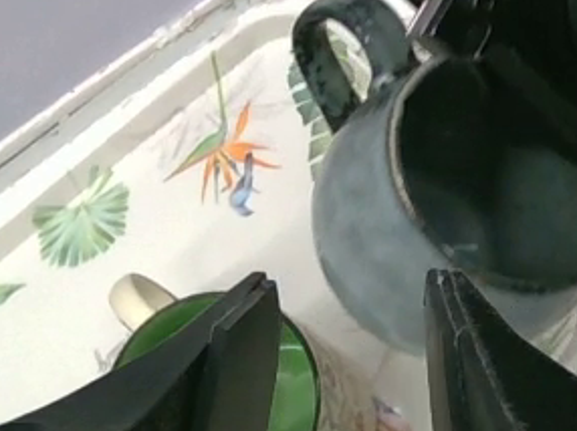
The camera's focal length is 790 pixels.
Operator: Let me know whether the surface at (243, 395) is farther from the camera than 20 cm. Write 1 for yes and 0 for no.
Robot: 0
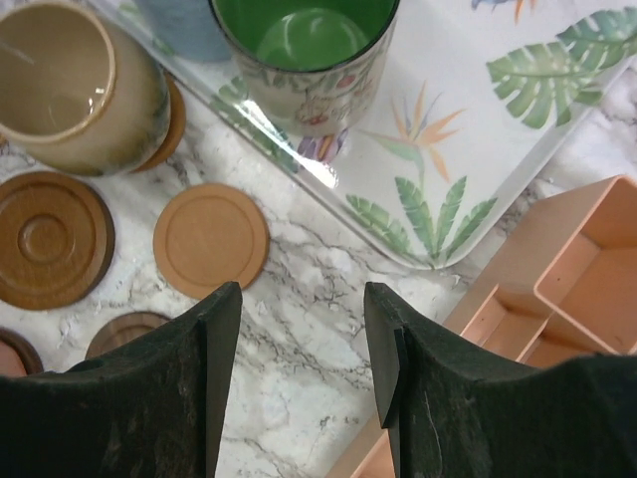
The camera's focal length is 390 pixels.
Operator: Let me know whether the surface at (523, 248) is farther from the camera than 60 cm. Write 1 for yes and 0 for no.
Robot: 0
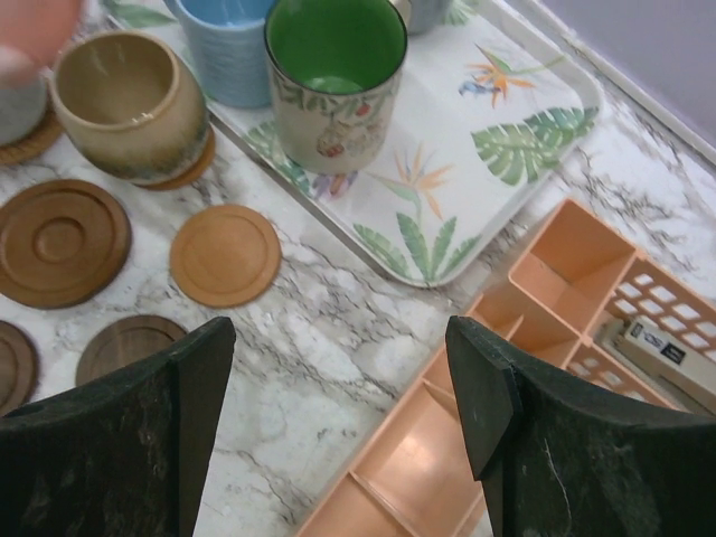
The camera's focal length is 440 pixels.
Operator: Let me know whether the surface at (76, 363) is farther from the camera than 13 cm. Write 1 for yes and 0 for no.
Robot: 1
